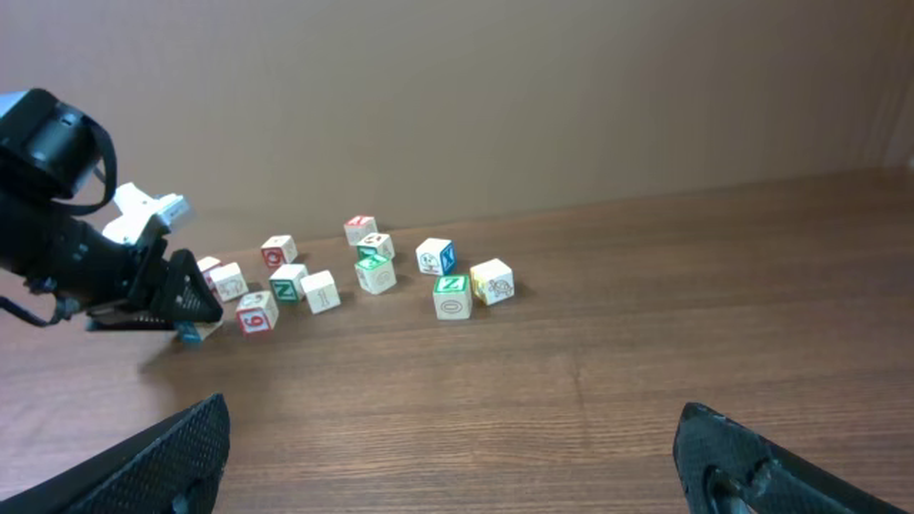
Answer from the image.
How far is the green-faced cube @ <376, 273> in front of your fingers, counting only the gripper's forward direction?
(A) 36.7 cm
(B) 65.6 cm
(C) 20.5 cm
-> (A) 36.7 cm
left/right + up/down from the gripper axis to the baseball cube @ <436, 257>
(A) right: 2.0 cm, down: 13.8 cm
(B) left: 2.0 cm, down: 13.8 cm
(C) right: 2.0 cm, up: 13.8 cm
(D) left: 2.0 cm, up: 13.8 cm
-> (B) left: 2.0 cm, down: 13.8 cm
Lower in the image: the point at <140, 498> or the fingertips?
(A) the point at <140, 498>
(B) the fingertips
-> (A) the point at <140, 498>
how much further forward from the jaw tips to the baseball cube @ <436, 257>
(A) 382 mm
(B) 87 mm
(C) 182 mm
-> (A) 382 mm
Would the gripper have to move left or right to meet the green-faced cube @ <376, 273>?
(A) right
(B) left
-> (B) left
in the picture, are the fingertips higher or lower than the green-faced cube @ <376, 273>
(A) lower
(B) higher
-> (A) lower
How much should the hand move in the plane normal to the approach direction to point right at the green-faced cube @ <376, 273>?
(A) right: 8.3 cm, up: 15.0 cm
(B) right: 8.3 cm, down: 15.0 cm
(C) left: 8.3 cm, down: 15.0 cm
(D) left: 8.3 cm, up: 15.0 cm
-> (C) left: 8.3 cm, down: 15.0 cm
